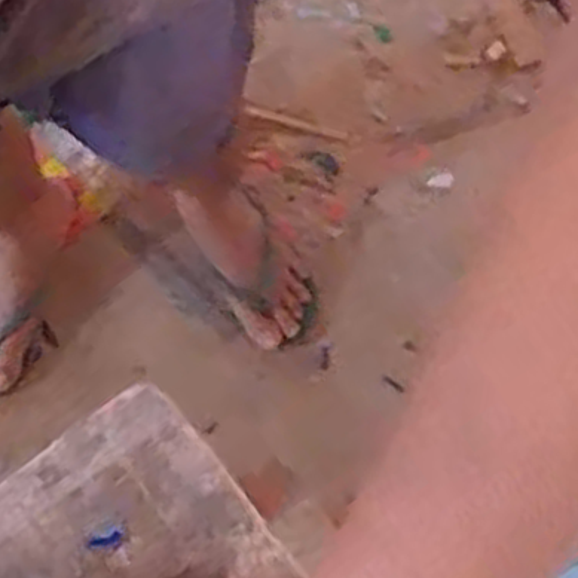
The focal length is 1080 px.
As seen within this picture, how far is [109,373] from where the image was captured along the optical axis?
1282 millimetres

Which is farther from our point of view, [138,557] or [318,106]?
[318,106]

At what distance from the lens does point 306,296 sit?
1303 mm

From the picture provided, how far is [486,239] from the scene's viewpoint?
4.434 feet

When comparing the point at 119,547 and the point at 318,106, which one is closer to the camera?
the point at 119,547

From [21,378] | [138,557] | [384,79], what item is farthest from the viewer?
[384,79]

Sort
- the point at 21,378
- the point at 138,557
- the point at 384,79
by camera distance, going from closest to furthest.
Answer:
the point at 138,557
the point at 21,378
the point at 384,79

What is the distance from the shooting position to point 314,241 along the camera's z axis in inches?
52.17

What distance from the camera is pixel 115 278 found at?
1.30 m

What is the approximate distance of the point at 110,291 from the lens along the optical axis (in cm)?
129.4

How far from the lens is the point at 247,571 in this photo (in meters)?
0.45

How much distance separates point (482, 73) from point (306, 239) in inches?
12.66

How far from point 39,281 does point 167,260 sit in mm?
151

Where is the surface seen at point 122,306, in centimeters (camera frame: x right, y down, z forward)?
(-19.8, 2.1, 129.7)

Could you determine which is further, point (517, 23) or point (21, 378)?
point (517, 23)

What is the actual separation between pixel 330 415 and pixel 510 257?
306 millimetres

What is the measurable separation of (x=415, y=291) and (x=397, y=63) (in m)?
0.30

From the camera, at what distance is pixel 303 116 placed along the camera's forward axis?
1362 millimetres

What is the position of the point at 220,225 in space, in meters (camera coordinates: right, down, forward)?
(-0.082, -0.077, 1.309)

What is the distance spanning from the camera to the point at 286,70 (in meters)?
1.37

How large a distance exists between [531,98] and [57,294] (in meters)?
0.64

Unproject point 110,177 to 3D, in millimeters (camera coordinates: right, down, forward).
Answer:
(-213, -133, 1303)

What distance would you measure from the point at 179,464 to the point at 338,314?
86.1 centimetres
